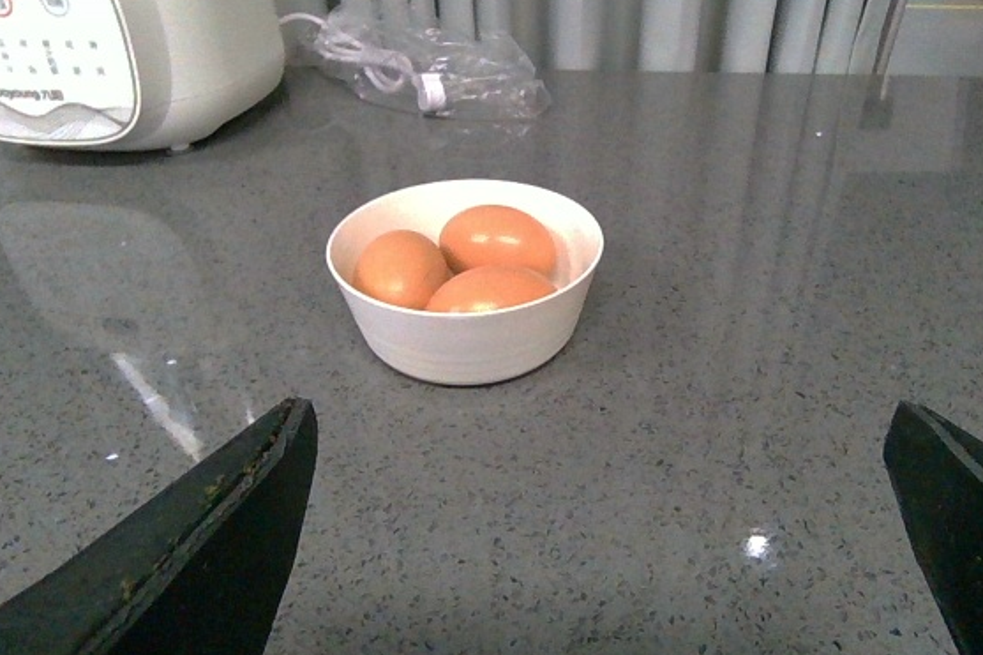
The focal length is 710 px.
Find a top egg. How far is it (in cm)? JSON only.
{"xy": [489, 233], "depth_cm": 32.4}
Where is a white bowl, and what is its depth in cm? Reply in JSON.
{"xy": [450, 348], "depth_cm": 26.9}
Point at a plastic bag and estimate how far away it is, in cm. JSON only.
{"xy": [403, 62], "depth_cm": 62.6}
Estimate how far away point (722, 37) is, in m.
0.714
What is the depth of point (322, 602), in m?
0.208
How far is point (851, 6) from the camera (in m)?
0.671
